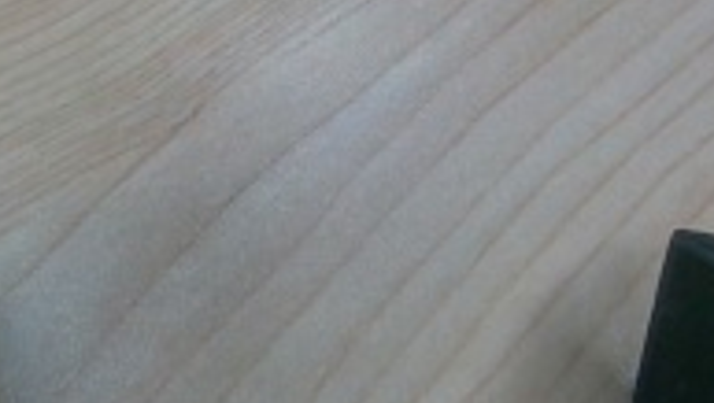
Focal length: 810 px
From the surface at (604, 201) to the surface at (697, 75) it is 0.03 m.
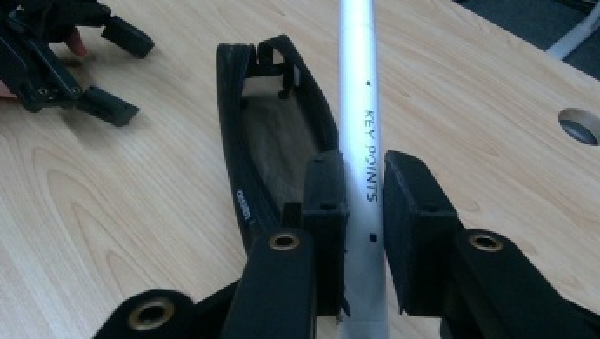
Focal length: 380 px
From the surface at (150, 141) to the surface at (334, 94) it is 0.17 m.
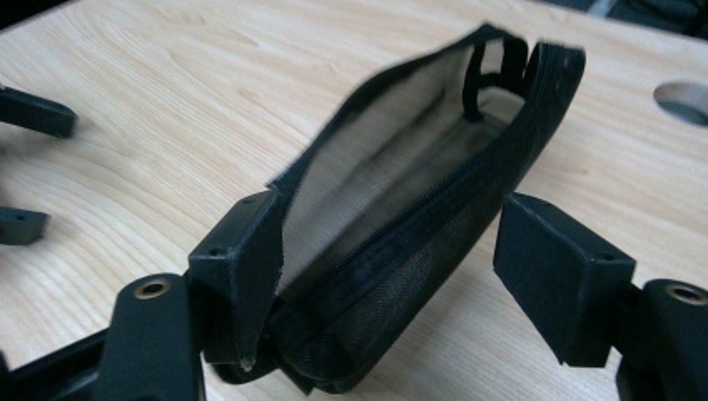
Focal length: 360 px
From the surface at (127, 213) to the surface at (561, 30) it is 0.36 m.
